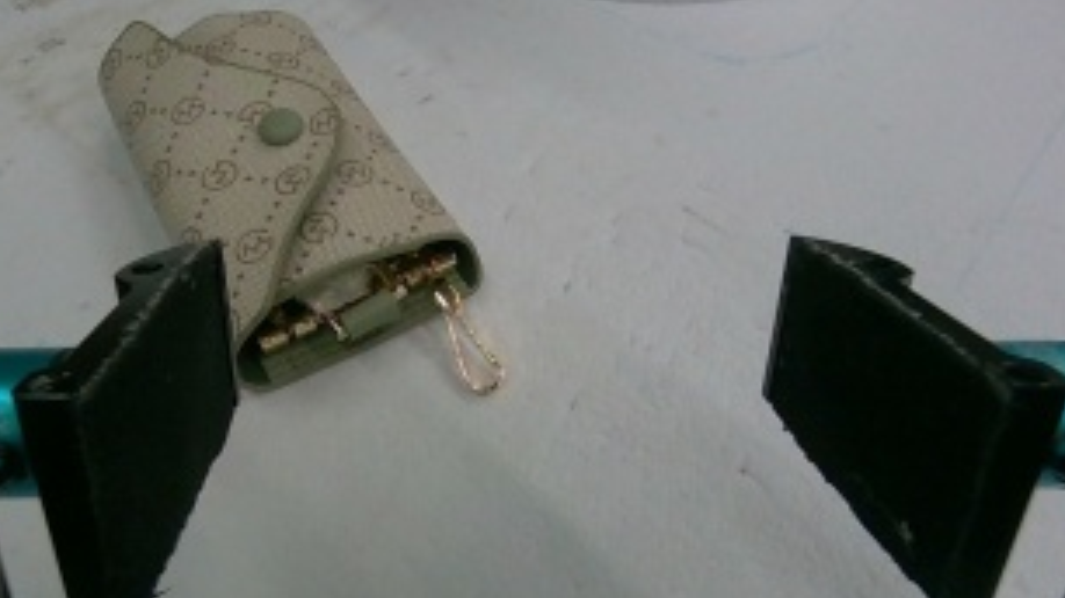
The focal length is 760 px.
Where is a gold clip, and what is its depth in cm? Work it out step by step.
Location: (450, 300)
Edges: (432, 292), (493, 389)
Apparent size = √((493 − 432)² + (389 − 292)²) = 115 px
Physical size ≈ 2.7 cm
Depth = focal length × physical size / apparent size = 760 × 2.7 / 115 = 17.8 cm
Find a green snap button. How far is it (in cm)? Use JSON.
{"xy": [280, 126], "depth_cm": 17.0}
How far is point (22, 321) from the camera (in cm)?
17.8
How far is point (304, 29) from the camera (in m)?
0.216
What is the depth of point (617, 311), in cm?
18.1
